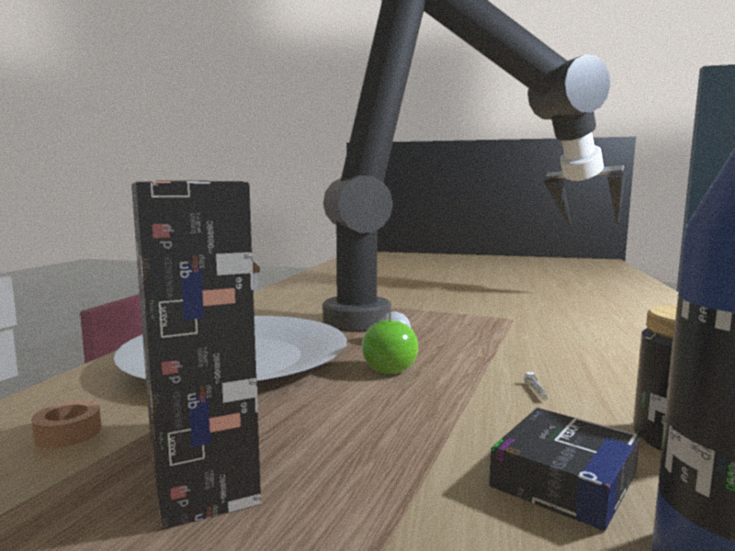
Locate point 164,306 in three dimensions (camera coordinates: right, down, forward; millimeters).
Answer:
(-115, 18, 291)

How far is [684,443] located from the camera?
0.855ft

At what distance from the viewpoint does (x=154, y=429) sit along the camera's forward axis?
299 mm

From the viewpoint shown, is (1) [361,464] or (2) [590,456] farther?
(1) [361,464]

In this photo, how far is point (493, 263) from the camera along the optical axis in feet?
4.716

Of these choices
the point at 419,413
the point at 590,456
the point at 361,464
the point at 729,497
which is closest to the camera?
the point at 729,497

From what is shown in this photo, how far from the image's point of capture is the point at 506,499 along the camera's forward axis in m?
0.344

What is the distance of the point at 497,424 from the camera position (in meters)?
0.452

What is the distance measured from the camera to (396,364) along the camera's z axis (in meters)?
0.550

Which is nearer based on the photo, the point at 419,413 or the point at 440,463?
the point at 440,463

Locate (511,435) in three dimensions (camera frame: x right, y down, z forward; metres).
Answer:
(0.104, 0.115, 0.368)

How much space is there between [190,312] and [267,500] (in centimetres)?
14.0

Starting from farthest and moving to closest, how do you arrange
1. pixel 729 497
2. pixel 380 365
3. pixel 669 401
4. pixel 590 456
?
pixel 380 365 → pixel 590 456 → pixel 669 401 → pixel 729 497

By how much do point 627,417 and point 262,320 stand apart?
47.6 centimetres

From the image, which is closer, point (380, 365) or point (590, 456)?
point (590, 456)

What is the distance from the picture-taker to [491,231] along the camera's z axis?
5.212ft

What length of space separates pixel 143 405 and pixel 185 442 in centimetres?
21.3

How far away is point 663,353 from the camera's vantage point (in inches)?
15.45

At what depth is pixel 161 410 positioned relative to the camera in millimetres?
299

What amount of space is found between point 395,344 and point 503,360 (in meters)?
0.157

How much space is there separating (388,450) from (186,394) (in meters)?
0.175

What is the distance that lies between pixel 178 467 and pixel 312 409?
0.185 meters

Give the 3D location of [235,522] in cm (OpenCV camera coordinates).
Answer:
(-8.2, 15.4, 31.8)
